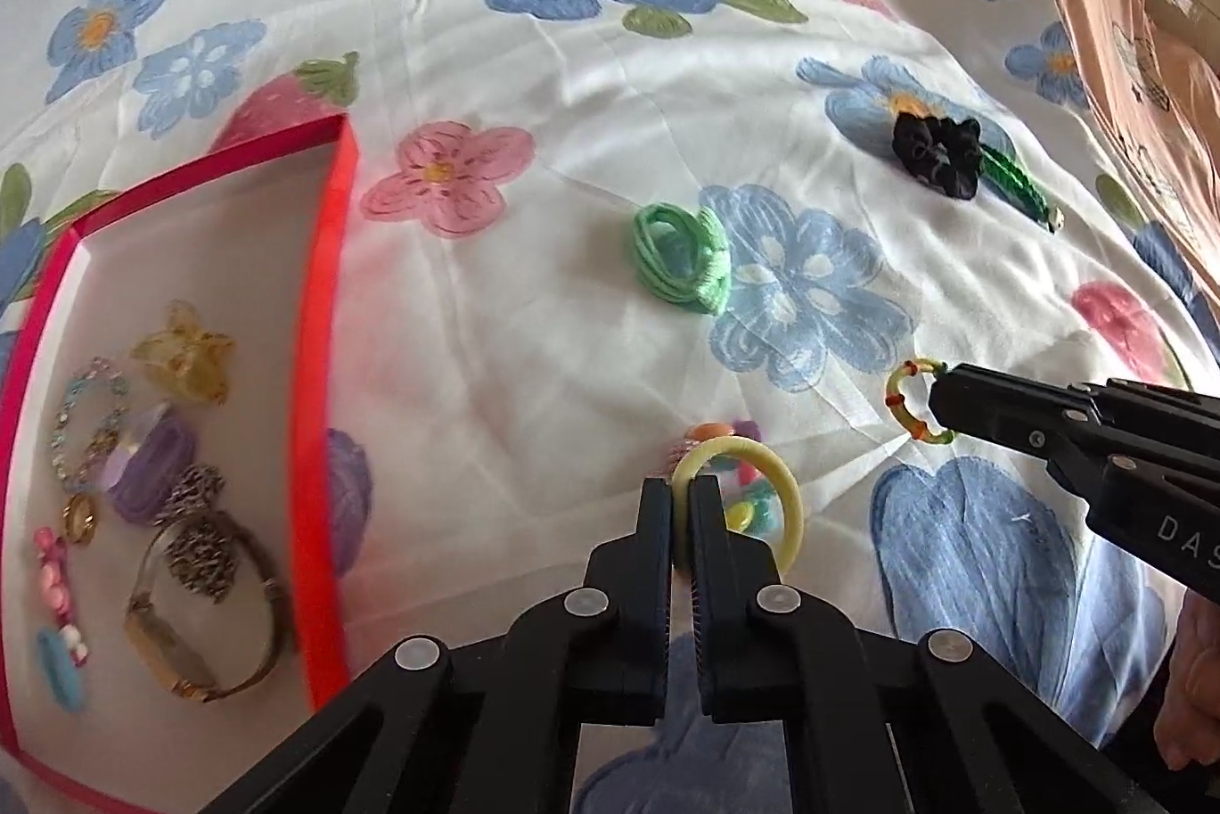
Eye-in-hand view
[request] Suppose you stand behind the camera facing the same way. Which shoulder, left or right, is the black scrunchie closer to?
(a) right (b) left
[reply] (a)
[request] If this photo were cropped to just its right half, would most of the black scrunchie survive the crop?
(a) yes (b) no
[reply] (a)
